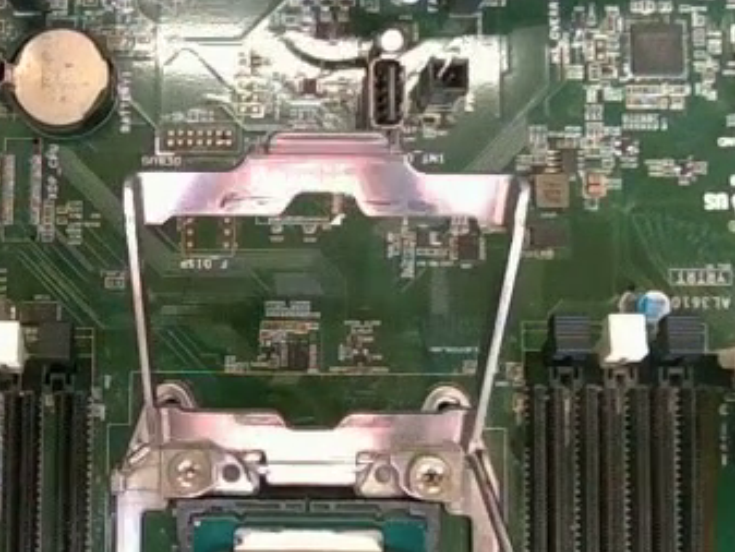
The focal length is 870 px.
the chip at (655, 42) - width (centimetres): 1
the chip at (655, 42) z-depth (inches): 7
